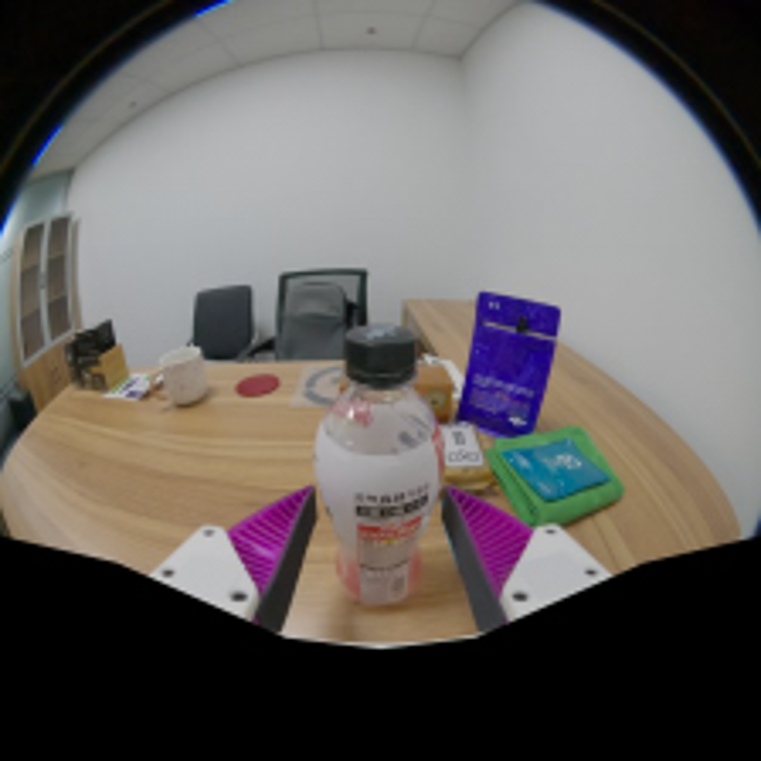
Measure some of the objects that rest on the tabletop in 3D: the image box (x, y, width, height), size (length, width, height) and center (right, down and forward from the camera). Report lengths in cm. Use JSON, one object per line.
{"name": "plastic bottle", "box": [316, 326, 129, 279], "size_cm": [5.9, 3.4, 20.9], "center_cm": [0.0, 8.2, 15.3]}

